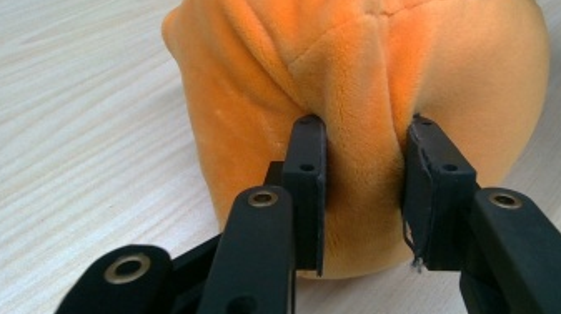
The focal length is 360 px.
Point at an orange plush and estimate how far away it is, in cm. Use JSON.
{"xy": [367, 25], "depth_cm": 10.0}
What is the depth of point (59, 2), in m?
0.24
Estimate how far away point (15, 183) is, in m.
0.16
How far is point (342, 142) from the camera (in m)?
0.09
